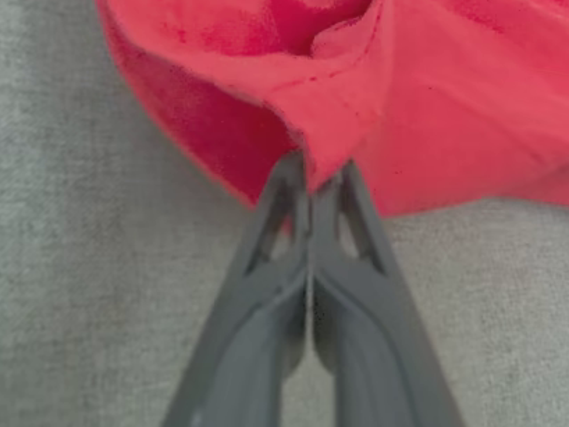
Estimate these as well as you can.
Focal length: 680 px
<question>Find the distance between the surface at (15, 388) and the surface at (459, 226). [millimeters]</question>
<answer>147 mm</answer>
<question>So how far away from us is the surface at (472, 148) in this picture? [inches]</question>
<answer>7.2 in</answer>
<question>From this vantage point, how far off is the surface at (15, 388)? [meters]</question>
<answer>0.122 m</answer>
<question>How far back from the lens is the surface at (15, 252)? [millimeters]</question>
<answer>127 mm</answer>
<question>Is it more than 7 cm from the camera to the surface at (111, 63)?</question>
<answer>yes</answer>
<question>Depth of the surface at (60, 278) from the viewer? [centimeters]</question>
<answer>13.2 cm</answer>
